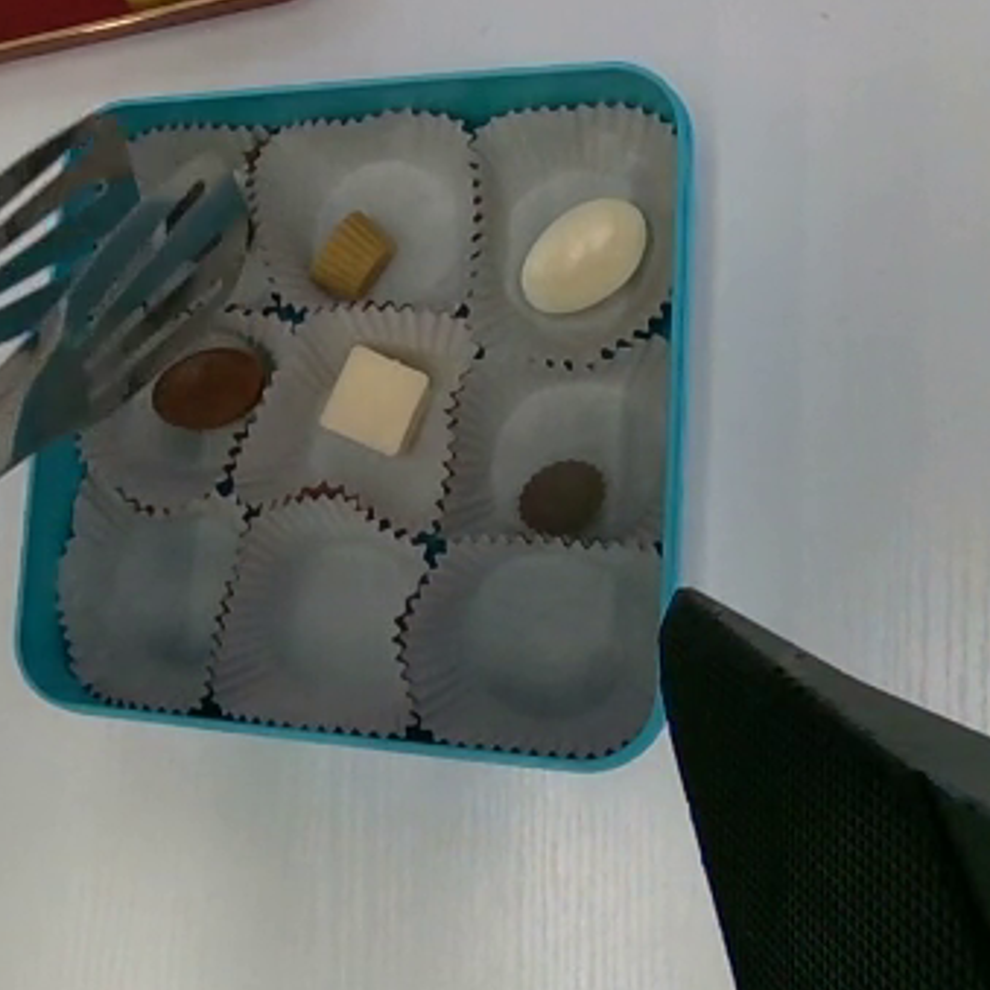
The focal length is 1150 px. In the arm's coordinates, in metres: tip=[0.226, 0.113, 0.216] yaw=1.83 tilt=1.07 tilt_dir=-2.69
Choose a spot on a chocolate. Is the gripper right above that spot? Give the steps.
Chocolate: at (565, 492)
Where the gripper would land: (550, 639)
Offset right in the picture ≈ 0.008 m
Offset up in the picture ≈ 0.041 m
Picture right, in the arm's axes = (cos(yaw), sin(yaw)) = (cos(1.83), sin(1.83)) = (-0.256, 0.967)
Picture up, in the arm's axes = (-sin(yaw), cos(yaw)) = (-0.967, -0.256)
Move = offset right × picture right + offset up × picture up = 0.008 × (-0.256, 0.967) + 0.041 × (-0.967, -0.256) = (-0.042, -0.003) m
New position = tip + move = (0.226, 0.113) + (-0.042, -0.003) = (0.184, 0.110) m
Distance to move = √((-0.042)² + (-0.003)²) = 0.042 m
Lined up (within 0.02 m)? 0.042 ≥ 0.02, so no
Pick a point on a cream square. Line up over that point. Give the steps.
Cream square: at (375, 404)
Where the gripper would land: (550, 639)
Offset right in the picture ≈ -0.048 m
Offset up in the picture ≈ 0.070 m
Picture right, in the arm's axes = (cos(yaw), sin(yaw)) = (cos(1.83), sin(1.83)) = (-0.256, 0.967)
Picture up, in the arm's axes = (-sin(yaw), cos(yaw)) = (-0.967, -0.256)
Move = offset right × picture right + offset up × picture up = -0.048 × (-0.256, 0.967) + 0.070 × (-0.967, -0.256) = (-0.055, -0.064) m
New position = tip + move = (0.226, 0.113) + (-0.055, -0.064) = (0.171, 0.049) m
Distance to move = √((-0.055)² + (-0.064)²) = 0.084 m
Lined up before moving (within 0.02 m)? 0.084 ≥ 0.02, so no
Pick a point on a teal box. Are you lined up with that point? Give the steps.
Teal box: at (474, 97)
Where the gripper would land: (550, 639)
Offset right in the picture ≈ -0.011 m
Offset up in the picture ≈ 0.152 m
Picture right, in the arm's axes = (cos(yaw), sin(yaw)) = (cos(1.83), sin(1.83)) = (-0.256, 0.967)
Picture up, in the arm's axes = (-sin(yaw), cos(yaw)) = (-0.967, -0.256)
Move = offset right × picture right + offset up × picture up = -0.011 × (-0.256, 0.967) + 0.152 × (-0.967, -0.256) = (-0.144, -0.050) m
New position = tip + move = (0.226, 0.113) + (-0.144, -0.050) = (0.082, 0.063) m
Distance to move = √((-0.144)² + (-0.050)²) = 0.152 m
Lined up (within 0.02 m)? 0.152 ≥ 0.02, so no
